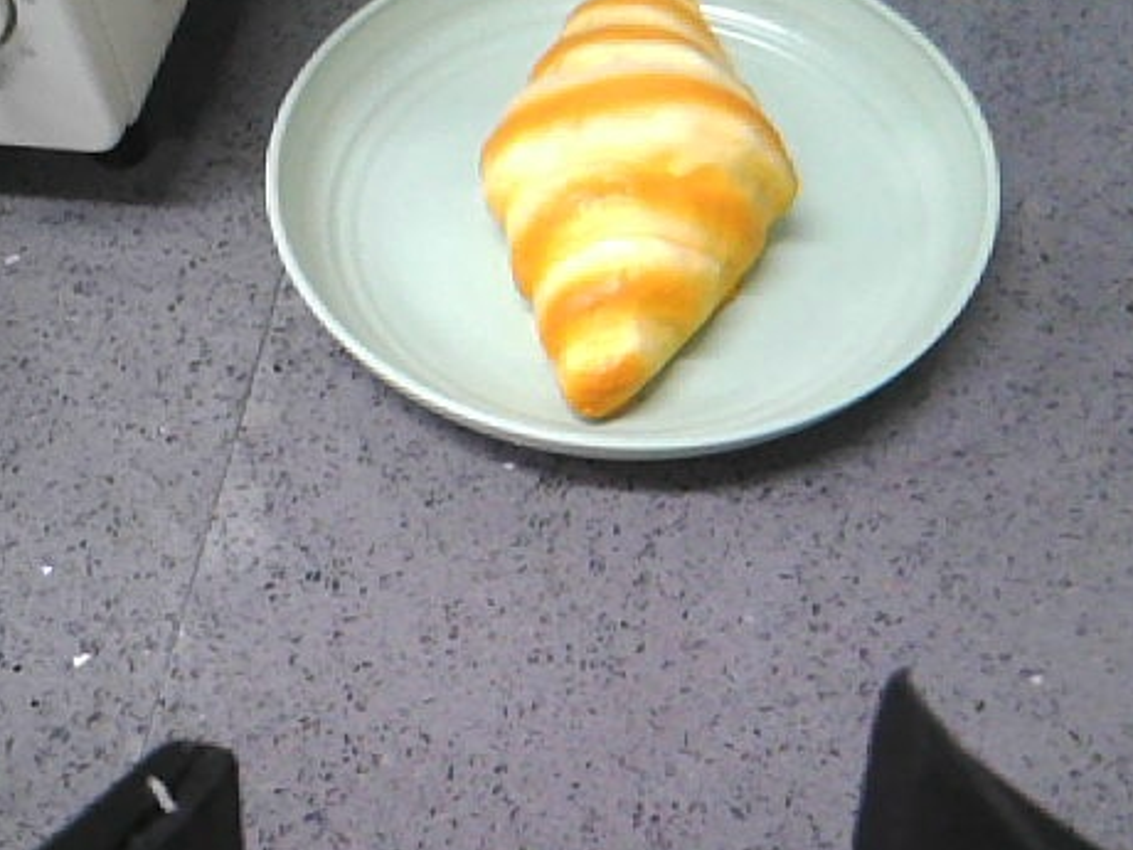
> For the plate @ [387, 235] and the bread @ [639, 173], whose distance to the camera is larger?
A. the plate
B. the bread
A
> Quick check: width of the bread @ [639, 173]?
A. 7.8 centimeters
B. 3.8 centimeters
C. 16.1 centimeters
A
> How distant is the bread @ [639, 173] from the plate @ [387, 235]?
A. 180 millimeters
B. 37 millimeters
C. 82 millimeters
C
